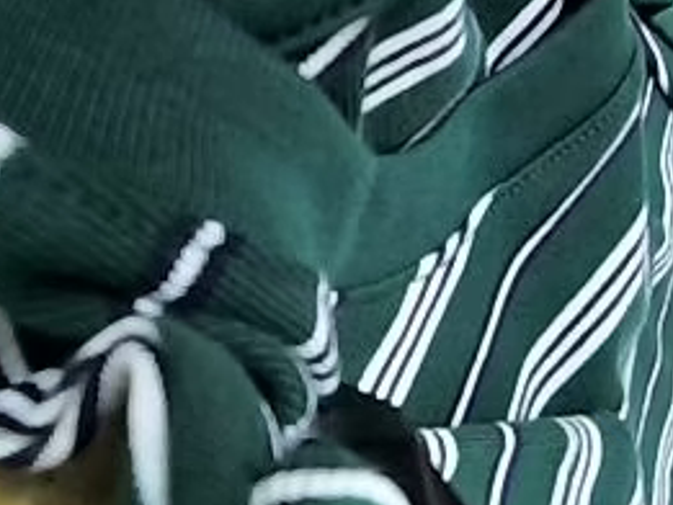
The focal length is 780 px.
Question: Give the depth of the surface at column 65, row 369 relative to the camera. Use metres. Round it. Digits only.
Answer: 0.07

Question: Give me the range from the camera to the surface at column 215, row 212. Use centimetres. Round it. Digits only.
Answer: 7

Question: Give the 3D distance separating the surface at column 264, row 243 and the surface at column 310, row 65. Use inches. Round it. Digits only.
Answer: 1

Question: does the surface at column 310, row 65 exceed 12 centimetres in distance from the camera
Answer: no

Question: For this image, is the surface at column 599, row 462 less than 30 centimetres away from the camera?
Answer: yes

